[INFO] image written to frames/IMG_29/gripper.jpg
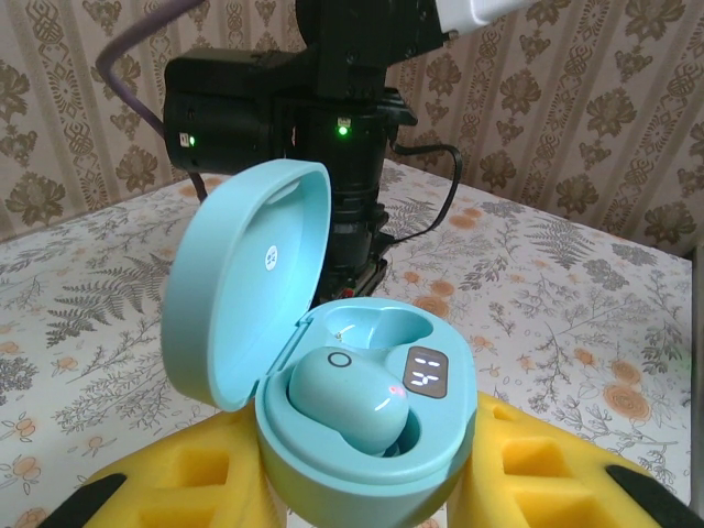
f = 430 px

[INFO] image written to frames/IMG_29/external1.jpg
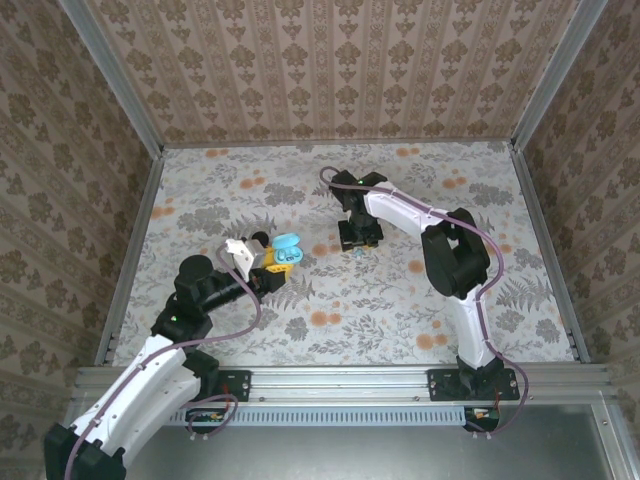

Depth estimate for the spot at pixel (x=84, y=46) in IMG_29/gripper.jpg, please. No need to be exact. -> ~53 centimetres.
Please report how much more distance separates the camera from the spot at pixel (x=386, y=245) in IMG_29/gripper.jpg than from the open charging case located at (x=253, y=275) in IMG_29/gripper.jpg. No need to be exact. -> ~24 centimetres.
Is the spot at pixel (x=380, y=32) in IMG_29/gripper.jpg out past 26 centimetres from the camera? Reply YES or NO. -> NO.
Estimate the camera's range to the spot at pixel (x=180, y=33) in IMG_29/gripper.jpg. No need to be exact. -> ~62 centimetres.
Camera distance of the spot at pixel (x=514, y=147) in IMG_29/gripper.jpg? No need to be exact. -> ~75 centimetres.
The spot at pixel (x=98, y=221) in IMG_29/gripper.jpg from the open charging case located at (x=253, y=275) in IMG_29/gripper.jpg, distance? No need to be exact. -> ~57 centimetres.
